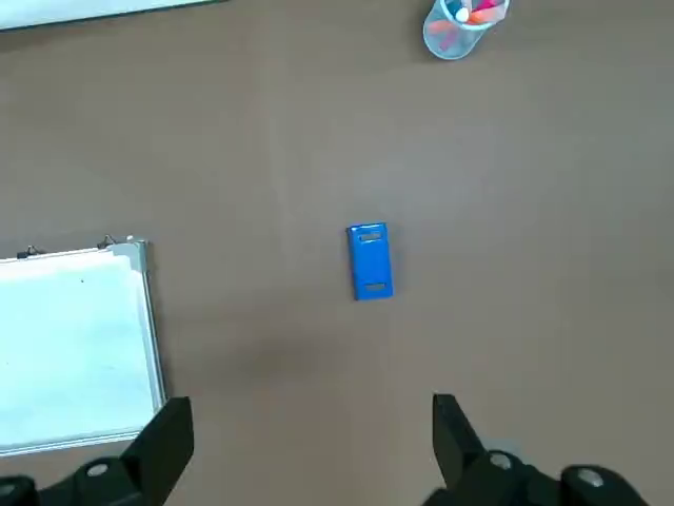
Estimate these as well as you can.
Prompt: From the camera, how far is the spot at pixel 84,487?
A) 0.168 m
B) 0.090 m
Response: B

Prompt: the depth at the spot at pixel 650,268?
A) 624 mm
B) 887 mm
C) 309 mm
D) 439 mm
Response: A

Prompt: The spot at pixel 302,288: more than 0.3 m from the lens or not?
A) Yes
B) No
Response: A

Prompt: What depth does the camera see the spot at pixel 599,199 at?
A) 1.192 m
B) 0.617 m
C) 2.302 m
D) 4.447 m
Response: B

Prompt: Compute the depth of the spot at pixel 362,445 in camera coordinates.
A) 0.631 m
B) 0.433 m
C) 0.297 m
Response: A

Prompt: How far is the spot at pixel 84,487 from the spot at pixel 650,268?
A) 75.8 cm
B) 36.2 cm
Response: A

